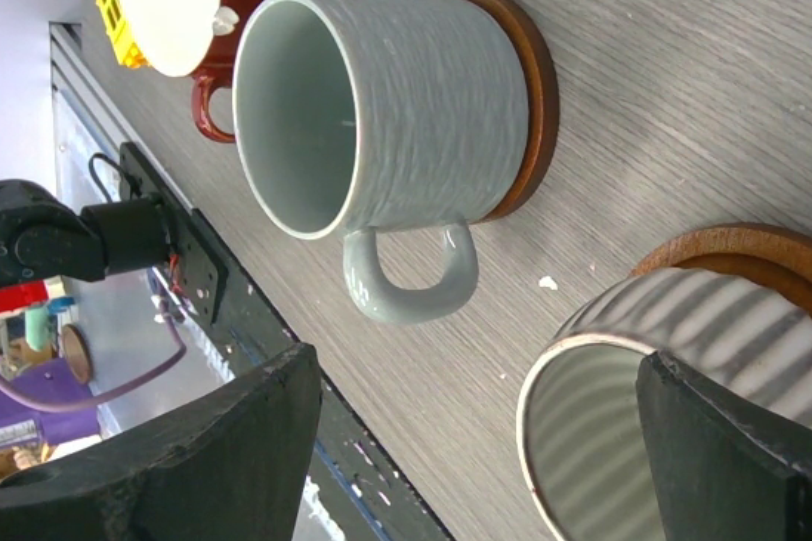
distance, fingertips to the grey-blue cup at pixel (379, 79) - 11.6cm.
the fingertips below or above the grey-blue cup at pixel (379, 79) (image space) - Below.
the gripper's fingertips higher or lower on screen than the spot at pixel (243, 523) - Higher.
